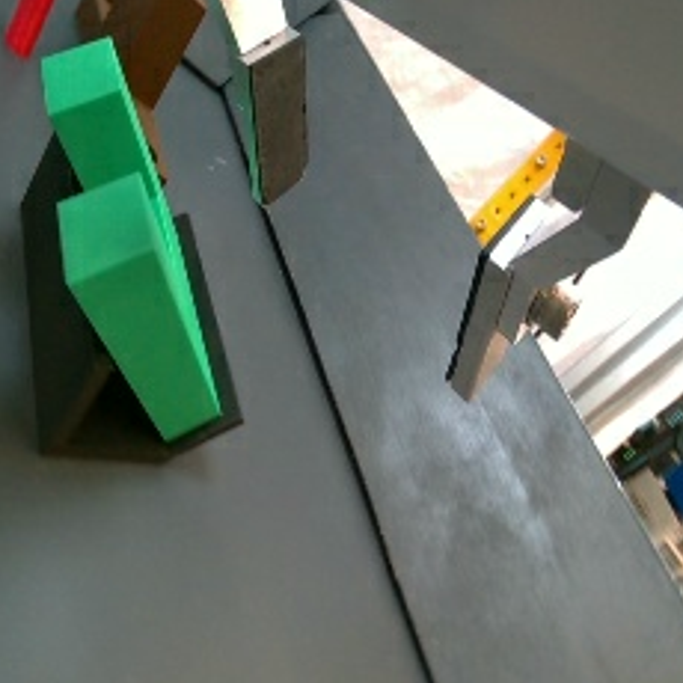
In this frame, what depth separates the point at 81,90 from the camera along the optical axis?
190mm

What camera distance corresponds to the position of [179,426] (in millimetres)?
230

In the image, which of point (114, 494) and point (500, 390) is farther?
point (500, 390)

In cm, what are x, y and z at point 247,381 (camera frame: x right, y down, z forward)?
(-6.6, 2.1, 32.7)

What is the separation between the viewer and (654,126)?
62 millimetres

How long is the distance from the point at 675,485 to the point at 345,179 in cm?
288.6

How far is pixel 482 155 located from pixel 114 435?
508 mm

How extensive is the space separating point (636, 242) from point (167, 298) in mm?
480

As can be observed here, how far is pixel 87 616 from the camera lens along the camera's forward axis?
174 millimetres

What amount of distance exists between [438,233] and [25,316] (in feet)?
1.237

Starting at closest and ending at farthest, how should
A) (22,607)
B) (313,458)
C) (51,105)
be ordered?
(22,607)
(51,105)
(313,458)

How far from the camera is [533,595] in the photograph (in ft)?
1.117

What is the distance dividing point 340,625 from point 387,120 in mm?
436

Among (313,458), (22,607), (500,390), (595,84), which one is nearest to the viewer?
(595,84)

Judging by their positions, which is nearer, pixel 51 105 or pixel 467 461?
pixel 51 105

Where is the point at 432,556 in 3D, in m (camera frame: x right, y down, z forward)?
(0.068, 0.121, 0.346)

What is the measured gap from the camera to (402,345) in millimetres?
424

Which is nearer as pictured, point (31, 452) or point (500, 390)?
point (31, 452)

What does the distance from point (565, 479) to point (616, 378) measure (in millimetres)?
112

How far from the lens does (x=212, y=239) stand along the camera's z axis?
0.386 m

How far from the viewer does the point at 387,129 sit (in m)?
0.553

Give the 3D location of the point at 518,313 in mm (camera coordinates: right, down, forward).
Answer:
(39, -5, 104)

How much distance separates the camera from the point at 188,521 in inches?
9.08
